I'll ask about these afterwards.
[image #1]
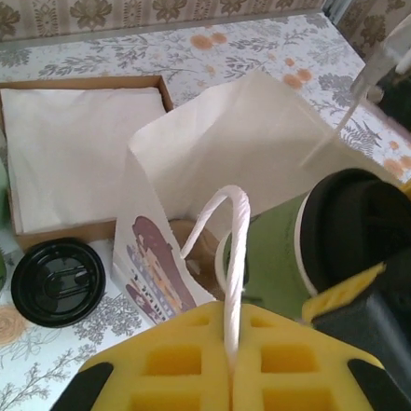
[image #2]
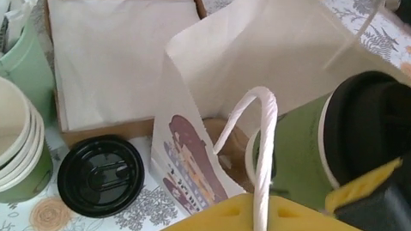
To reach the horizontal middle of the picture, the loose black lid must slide right.
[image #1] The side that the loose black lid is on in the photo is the left.
